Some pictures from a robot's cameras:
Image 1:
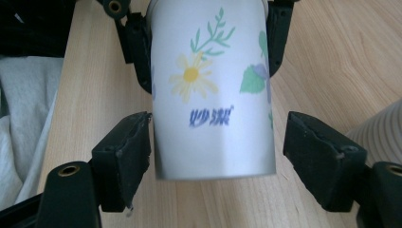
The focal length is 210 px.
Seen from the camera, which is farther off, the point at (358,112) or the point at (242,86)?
the point at (358,112)
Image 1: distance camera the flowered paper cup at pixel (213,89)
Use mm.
85 millimeters
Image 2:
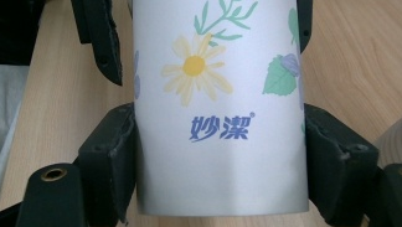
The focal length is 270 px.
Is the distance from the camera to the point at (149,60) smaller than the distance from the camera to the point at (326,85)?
yes
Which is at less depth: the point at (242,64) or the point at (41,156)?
the point at (242,64)
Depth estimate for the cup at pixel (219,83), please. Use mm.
70 millimeters
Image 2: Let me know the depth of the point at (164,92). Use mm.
73 millimeters
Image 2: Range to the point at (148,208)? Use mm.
76 millimeters
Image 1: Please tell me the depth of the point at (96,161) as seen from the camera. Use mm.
65 millimeters
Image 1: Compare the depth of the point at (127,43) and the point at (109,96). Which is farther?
the point at (109,96)
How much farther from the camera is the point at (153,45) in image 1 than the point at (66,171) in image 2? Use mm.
36 millimeters
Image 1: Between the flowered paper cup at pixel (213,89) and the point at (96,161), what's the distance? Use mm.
50 millimeters
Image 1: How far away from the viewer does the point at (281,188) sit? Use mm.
165 millimeters
